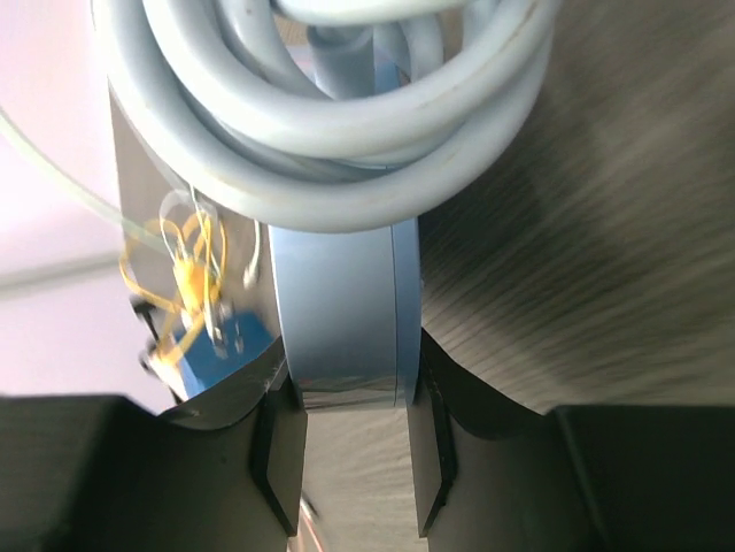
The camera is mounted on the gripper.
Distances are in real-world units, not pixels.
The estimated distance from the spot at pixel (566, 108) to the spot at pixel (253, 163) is 0.080 m.
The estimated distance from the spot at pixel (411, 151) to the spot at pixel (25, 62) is 0.680 m.
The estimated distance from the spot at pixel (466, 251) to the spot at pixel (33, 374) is 0.981 m.
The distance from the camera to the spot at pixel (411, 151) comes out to 0.064 m.
